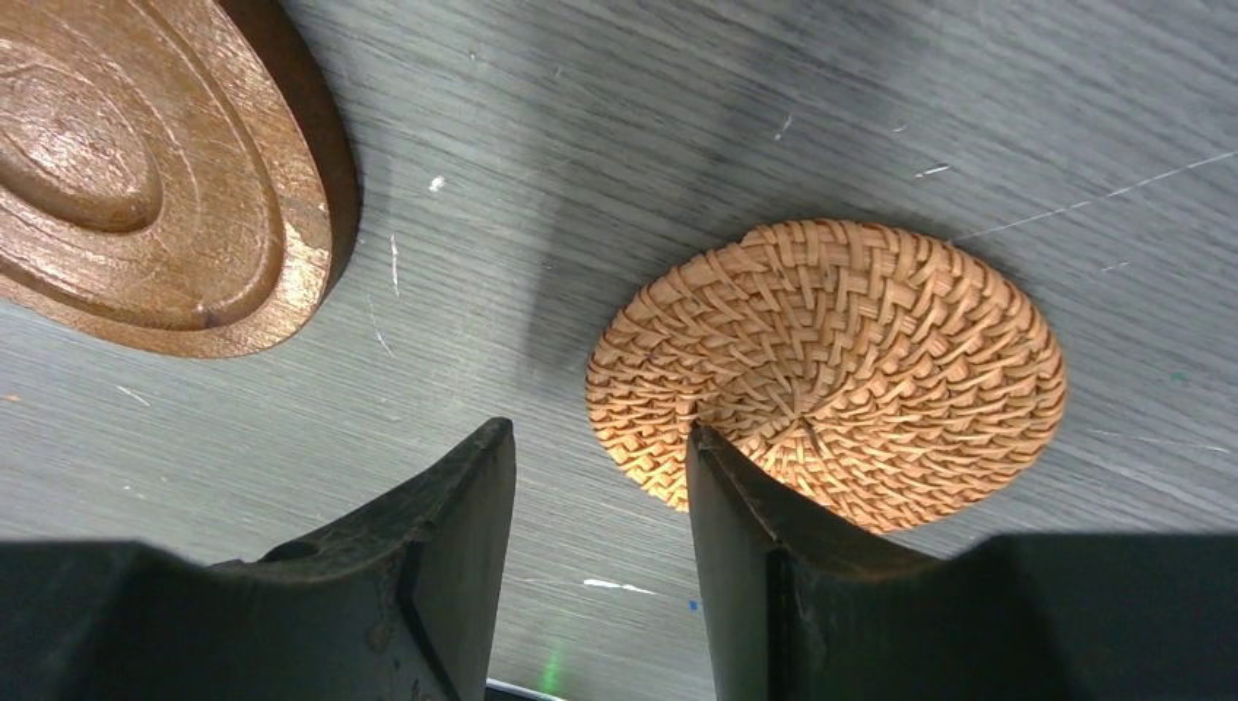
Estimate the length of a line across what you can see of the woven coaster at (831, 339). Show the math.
Real size ≈ 9.3 cm
Opposite edges: (597, 345), (1063, 400)
Apparent size = √((1063 - 597)² + (400 - 345)²) = 469 px
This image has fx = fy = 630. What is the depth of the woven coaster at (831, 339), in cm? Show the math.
Distance from the camera = focal length · real size / apparent size = 630 · 9.3 / 469 = 12.5 cm
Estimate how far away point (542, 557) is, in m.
0.224
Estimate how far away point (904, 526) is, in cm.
15.8
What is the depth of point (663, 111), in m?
0.101
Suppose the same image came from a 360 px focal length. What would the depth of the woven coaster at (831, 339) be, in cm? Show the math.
Distance from the camera = focal length · real size / apparent size = 360 · 9.3 / 469 = 7.1 cm
